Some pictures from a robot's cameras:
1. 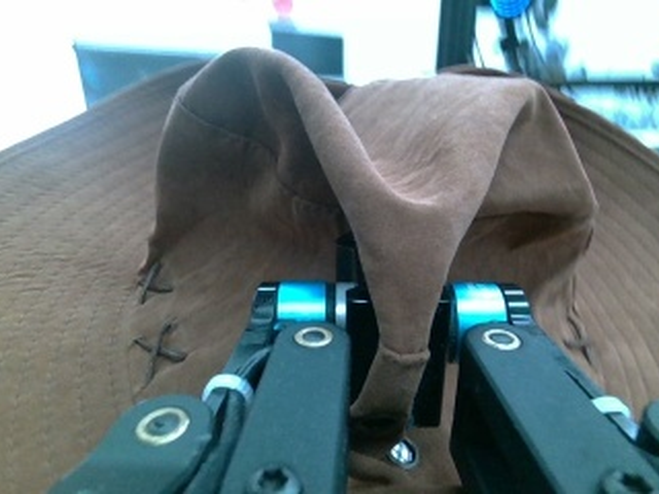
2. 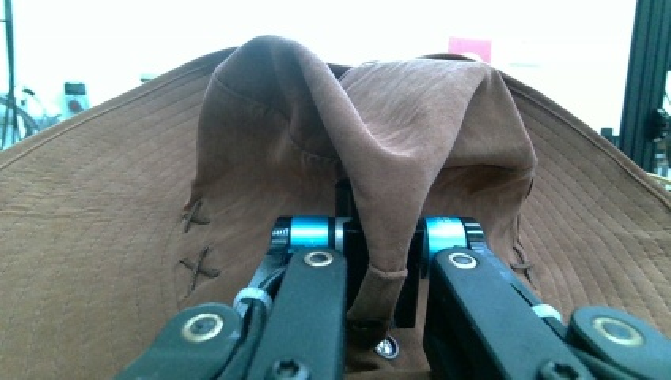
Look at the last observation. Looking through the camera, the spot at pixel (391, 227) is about 0.08m away.
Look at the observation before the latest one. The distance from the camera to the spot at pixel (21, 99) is 1.37m.
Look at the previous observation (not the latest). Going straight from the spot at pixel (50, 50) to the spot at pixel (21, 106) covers 0.20m.
